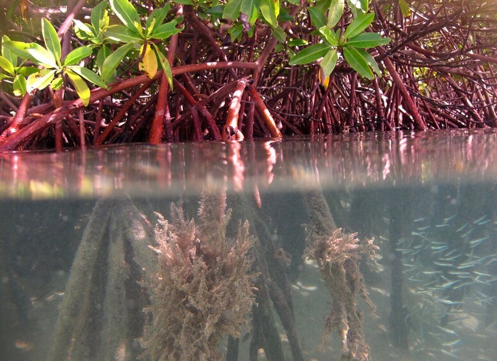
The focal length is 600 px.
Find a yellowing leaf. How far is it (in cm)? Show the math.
Location: (148, 62)
Endpoints: (144, 44), (150, 78)
Size in pixels = √((150 - 144)² + (78 - 44)²) = 35 px
Actual size ≈ 7.7 cm
Depth = focal length · actual size / size in pixels = 600 · 7.7 / 35 = 132.0 cm
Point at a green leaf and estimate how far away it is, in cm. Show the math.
Location: (164, 65)
Endpoints: (152, 43), (172, 88)
Size in pixels = √((172 - 152)² + (88 - 43)²) = 49 px
Actual size ≈ 11.1 cm
Depth = focal length · actual size / size in pixels = 600 · 11.1 / 49 = 135.9 cm
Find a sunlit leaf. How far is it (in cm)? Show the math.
Location: (51, 39)
Endpoints: (43, 18), (59, 61)
Size in pixels = √((59 - 43)² + (61 - 18)²) = 46 px
Actual size ≈ 9.7 cm
Depth = focal length · actual size / size in pixels = 600 · 9.7 / 46 = 126.5 cm
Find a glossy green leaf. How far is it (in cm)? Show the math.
Location: (368, 40)
Endpoints: (347, 41), (389, 39)
Size in pixels = √((389 - 347)² + (41 - 39)²) = 42 px
Actual size ≈ 9.2 cm
Depth = focal length · actual size / size in pixels = 600 · 9.2 / 42 = 131.4 cm
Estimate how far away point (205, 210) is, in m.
0.917
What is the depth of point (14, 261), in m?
0.892
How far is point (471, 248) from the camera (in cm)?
91.5
